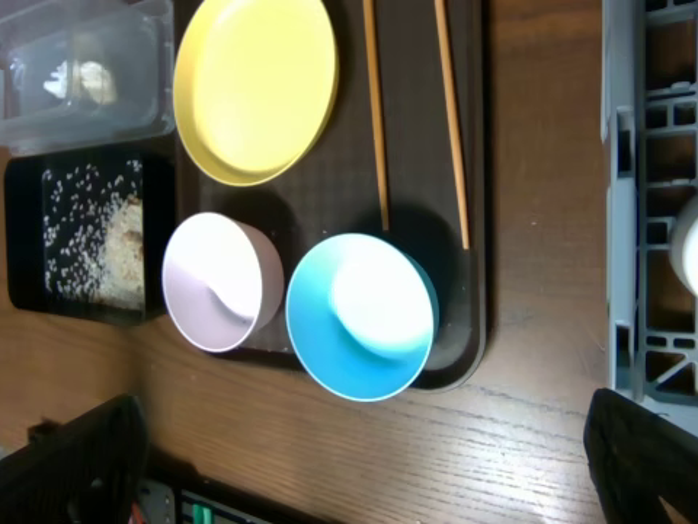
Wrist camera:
Give me the difference in range between the point at (336, 479) and the point at (580, 398), the first being farther. I need it in cm. -> Around 10 centimeters.
Give me the difference in range between the point at (160, 144) and the point at (330, 128), the first being farther. I need it in cm. -> Around 10 centimeters.
Give me the difference in range between the point at (114, 377) and the point at (202, 323), the first being farther. I need it in cm. -> Around 12 centimeters.
What's the distance from my viewpoint to the point at (207, 469)? I need it in cm. -> Around 49 centimeters.
